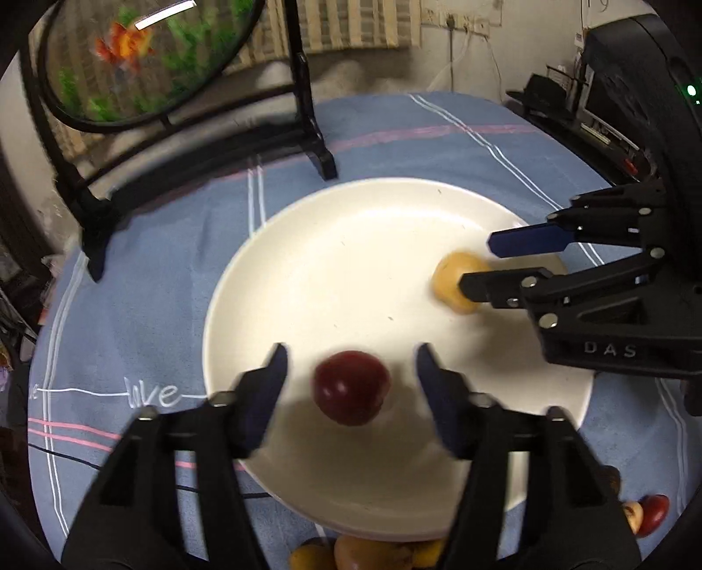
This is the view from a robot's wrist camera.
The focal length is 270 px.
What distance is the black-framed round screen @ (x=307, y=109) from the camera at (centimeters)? Looks like 27.7 cm.
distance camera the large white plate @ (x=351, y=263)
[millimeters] Depth: 203 mm.
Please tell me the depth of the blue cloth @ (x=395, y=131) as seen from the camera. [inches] Estimated at 13.2 in.
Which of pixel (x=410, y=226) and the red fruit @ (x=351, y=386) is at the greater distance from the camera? Pixel (x=410, y=226) lies farther out.
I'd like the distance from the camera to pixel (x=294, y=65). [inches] About 9.2 in.
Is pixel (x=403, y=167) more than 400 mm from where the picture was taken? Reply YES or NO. NO
